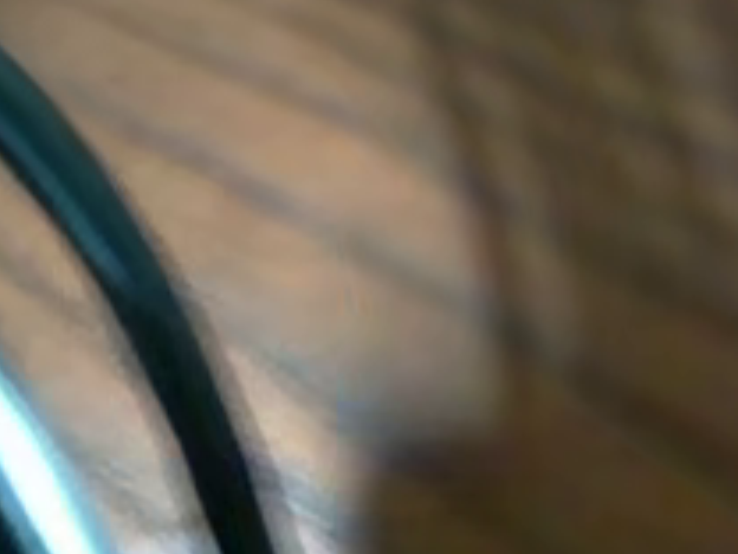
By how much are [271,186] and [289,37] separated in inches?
0.72

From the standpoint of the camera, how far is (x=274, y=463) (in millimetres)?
135

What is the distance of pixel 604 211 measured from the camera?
0.427ft

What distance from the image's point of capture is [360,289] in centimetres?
13.5

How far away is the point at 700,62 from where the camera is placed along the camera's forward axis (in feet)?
0.43

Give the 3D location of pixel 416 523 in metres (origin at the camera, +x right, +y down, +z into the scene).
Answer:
(0.005, 0.027, 0.130)

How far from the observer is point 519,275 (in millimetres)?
131

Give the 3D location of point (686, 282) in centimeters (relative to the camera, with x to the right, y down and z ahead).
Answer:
(3.1, 0.1, 12.7)

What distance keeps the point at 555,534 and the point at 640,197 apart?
3.6 cm

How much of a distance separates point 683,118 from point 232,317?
53mm

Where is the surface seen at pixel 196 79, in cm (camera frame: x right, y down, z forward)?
(-2.2, -2.5, 14.5)

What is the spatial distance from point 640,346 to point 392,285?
0.087 ft

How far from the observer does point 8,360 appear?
0.14 meters

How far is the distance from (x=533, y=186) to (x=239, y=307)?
3.6 cm

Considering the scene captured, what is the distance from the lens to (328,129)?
13.9 cm

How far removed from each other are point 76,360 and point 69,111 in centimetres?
3.3

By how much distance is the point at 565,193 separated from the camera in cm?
13.1

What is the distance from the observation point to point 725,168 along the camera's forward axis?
0.13 meters
